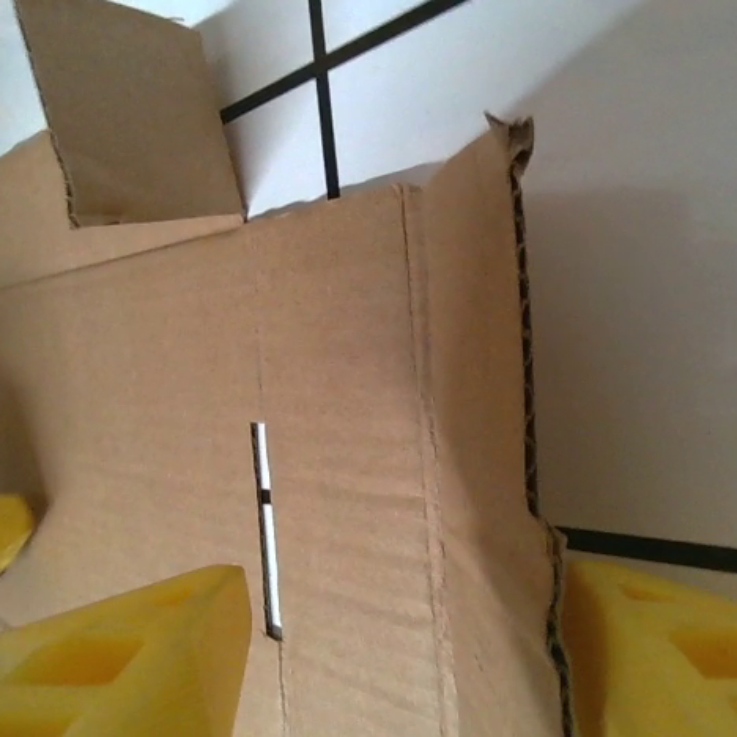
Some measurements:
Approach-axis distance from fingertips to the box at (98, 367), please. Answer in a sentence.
To be level with the box at (98, 367), the gripper must still advance 12.8 cm.
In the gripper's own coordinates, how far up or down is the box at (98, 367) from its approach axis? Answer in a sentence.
The up/down move of the end effector in its own frame that lines it up with the box at (98, 367) is 2.6 cm down.
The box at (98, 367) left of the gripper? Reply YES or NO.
YES
